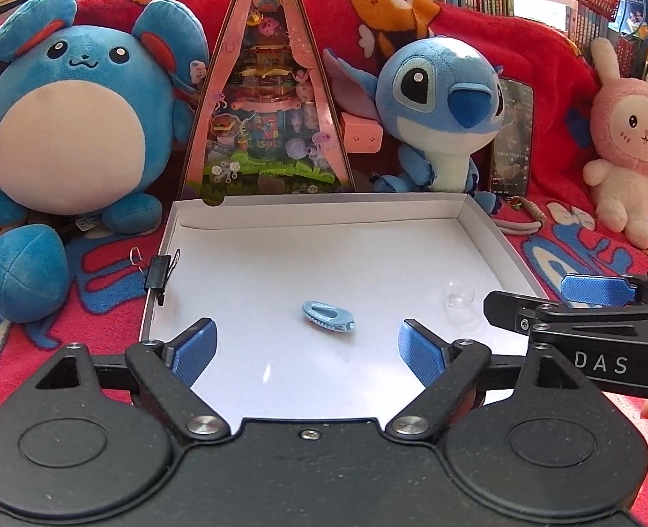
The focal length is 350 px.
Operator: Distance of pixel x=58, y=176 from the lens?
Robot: About 22.0 cm.
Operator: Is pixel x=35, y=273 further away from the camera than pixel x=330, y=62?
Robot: No.
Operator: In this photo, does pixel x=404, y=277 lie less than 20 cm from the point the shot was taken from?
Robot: No.
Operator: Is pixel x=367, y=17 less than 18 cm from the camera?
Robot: No.
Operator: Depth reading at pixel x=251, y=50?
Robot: About 24.7 cm.
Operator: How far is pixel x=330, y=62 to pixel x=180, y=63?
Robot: About 15.8 cm.
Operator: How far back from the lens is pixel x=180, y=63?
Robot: About 25.4 cm.
